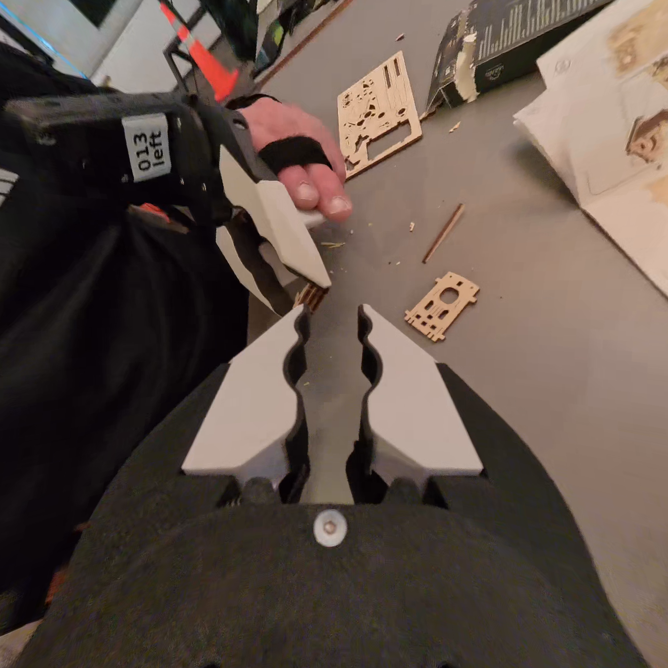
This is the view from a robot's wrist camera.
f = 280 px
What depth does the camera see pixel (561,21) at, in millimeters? 202
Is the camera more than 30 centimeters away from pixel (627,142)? No.
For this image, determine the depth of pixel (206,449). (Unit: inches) 2.6
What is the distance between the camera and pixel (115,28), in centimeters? 298.8
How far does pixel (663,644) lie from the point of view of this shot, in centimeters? 11.0
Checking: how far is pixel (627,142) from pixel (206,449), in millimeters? 254
